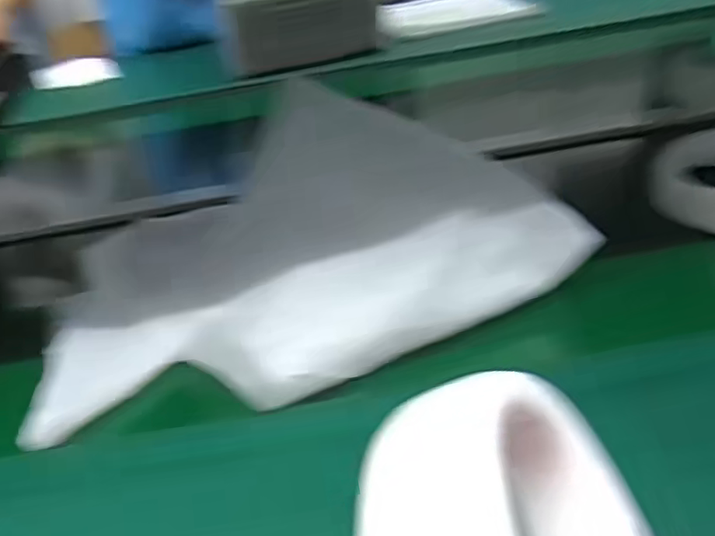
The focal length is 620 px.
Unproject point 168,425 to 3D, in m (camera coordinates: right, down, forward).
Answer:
(-0.173, 0.143, 0.536)

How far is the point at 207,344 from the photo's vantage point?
0.56 meters

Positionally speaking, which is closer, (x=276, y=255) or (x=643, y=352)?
(x=276, y=255)

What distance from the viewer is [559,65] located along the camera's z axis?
182.4 cm

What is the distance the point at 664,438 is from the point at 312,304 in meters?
0.48

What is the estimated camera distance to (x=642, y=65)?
1.74 metres

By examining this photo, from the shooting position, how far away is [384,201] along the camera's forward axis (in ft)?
1.90

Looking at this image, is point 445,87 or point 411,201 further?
point 445,87

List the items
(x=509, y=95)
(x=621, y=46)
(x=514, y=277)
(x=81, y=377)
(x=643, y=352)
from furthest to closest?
(x=509, y=95) > (x=621, y=46) > (x=643, y=352) > (x=514, y=277) > (x=81, y=377)

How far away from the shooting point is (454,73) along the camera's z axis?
1970mm

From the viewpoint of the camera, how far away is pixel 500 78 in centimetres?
192.9

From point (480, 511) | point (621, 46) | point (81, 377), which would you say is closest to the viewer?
point (480, 511)

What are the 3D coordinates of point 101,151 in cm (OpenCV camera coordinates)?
(-81.1, -36.9, 189.9)

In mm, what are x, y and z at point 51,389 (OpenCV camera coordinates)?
(-265, 105, 499)

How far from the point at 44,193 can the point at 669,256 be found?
183.4 cm

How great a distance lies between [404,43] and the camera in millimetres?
1377

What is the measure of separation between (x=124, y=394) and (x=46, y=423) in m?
0.07

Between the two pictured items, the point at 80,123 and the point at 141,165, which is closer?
the point at 80,123

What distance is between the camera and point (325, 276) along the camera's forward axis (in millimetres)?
582

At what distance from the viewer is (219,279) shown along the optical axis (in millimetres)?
589

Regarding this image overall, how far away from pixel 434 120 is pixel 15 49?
1.24 m

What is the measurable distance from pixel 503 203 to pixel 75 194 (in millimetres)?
1740

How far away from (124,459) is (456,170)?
0.38 metres
